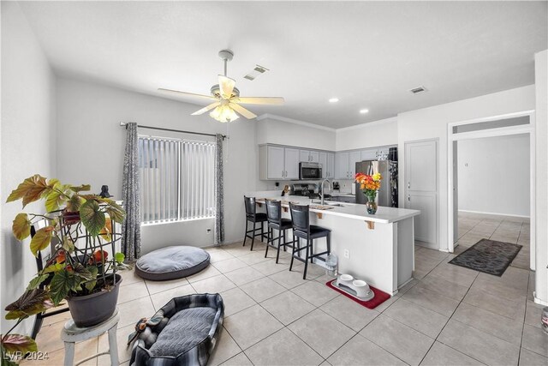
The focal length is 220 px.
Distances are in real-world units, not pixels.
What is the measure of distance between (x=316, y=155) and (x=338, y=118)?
115 cm

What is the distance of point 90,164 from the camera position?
3336 millimetres

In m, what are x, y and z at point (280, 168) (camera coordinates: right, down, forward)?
(0.15, -0.35, 5.22)

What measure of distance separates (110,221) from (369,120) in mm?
5588

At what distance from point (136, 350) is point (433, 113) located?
18.1 feet

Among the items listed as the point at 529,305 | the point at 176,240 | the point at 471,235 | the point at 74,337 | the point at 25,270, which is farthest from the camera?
the point at 471,235

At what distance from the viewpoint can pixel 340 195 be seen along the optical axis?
5.90m

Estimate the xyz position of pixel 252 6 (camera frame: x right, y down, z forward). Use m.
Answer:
(-0.18, -1.46, 1.81)

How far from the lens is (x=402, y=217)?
104 inches

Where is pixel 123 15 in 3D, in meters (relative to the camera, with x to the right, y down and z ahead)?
(-1.33, -1.49, 1.93)

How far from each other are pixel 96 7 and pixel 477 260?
5.93 m

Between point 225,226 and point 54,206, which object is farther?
point 225,226

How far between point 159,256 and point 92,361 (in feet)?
5.69

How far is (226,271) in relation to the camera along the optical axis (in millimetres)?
3299

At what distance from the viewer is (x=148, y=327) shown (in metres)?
1.94

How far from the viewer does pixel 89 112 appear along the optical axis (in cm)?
332

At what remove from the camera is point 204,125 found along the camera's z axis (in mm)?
4344

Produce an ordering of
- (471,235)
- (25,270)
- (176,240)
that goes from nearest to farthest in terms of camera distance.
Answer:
(25,270) < (176,240) < (471,235)

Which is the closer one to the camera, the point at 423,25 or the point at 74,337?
the point at 74,337

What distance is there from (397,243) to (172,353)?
259cm

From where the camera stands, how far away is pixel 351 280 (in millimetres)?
2699

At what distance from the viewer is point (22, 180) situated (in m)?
1.94

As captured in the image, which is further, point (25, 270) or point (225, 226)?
point (225, 226)
